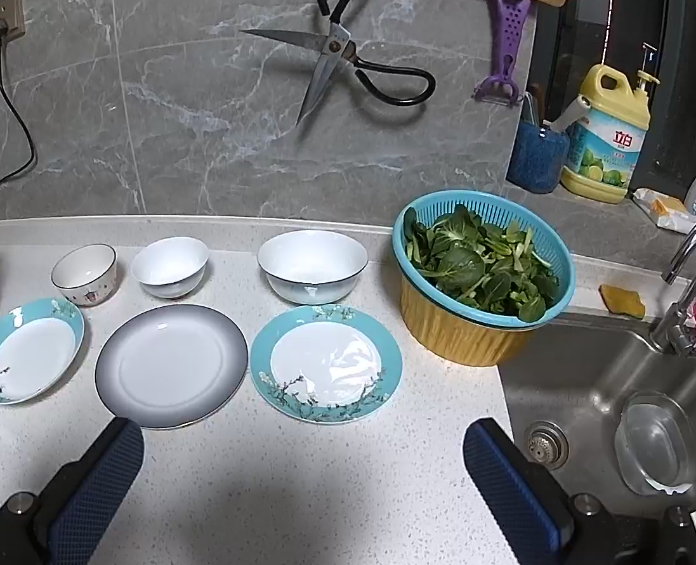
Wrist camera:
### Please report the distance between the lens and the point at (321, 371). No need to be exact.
18 in

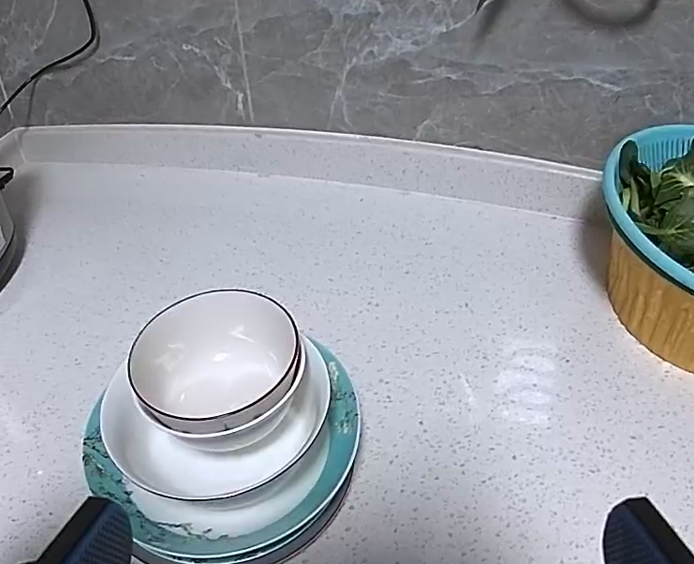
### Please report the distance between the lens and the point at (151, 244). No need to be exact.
31 in

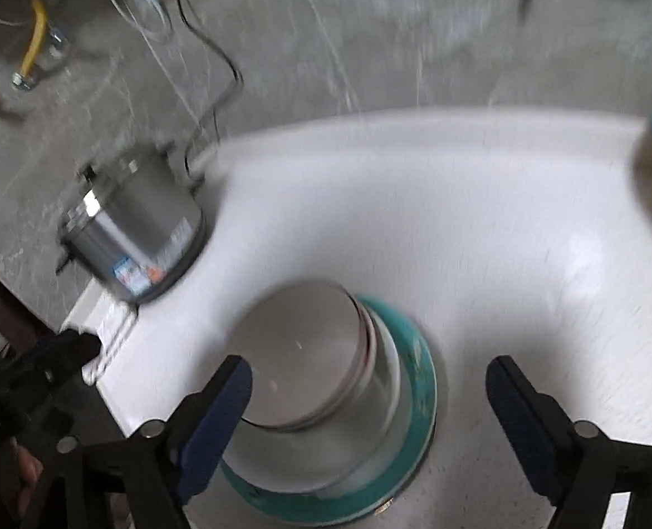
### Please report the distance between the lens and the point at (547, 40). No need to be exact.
14 in

